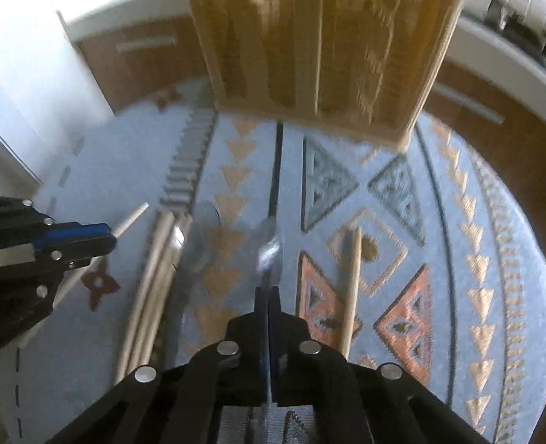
Straight-line distance, the spot at pixel (216, 124) to the spot at pixel (131, 134) (centimetres)? Number only.
9.3
Straight-line distance, the spot at pixel (101, 76) to the spot at pixel (273, 442) (centimetres)? Number only.
66.4
Straight-line distance, the spot at pixel (305, 165) to the spot at pixel (384, 95) (centimetres)? Number only.
8.1
Estimate the camera's range to the spot at pixel (305, 165). I need it in centimetres. Number only.
19.6
Are the camera and the spot at pixel (131, 134) separated by more than 54 cm? Yes or no?
No.
More than 6 cm between the camera and the spot at pixel (273, 442)? Yes or no?
Yes.
What distance separates the spot at pixel (101, 76) from the camera (centimetres)? Number only.
41.5
